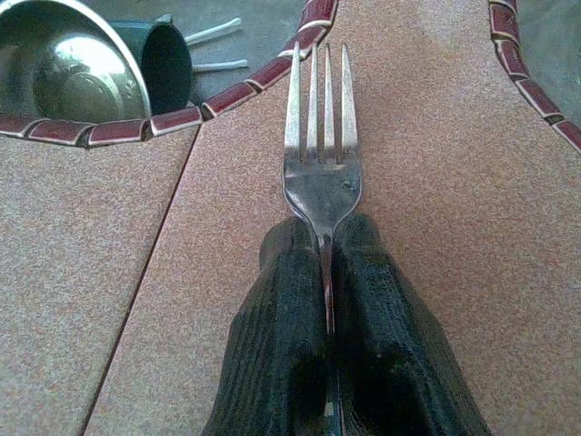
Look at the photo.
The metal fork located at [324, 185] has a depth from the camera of 114 mm.
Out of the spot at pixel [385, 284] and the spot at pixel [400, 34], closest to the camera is the spot at pixel [385, 284].
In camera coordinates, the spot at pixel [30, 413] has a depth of 89 mm.
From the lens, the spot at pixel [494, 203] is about 110 mm away.
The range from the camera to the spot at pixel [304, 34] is 146 mm.
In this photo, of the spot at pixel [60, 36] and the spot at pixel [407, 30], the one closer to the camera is the spot at pixel [407, 30].
